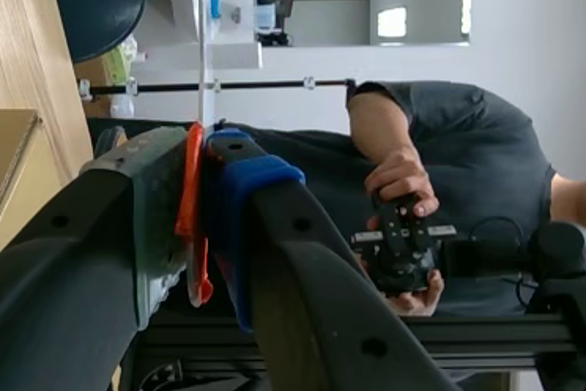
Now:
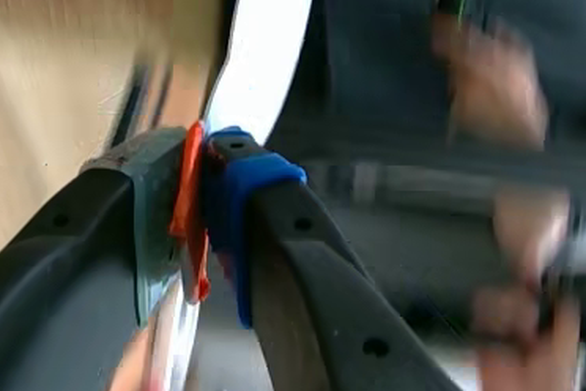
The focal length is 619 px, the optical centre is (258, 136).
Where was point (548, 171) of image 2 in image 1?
[440, 351]
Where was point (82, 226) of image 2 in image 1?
on the gripper
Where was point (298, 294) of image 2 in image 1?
on the gripper
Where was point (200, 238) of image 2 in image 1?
on the gripper
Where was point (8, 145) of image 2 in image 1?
out of view
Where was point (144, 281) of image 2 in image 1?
on the gripper
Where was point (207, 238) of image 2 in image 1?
on the gripper
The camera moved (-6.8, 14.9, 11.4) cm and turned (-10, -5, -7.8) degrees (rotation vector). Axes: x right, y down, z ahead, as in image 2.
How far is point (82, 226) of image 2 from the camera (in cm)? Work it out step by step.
Match in image 1: it moves with the camera, so can't triangulate
Depth ≈ 8.4 cm
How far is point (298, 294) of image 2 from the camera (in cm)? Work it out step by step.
Match in image 1: it moves with the camera, so can't triangulate
Depth ≈ 7.2 cm
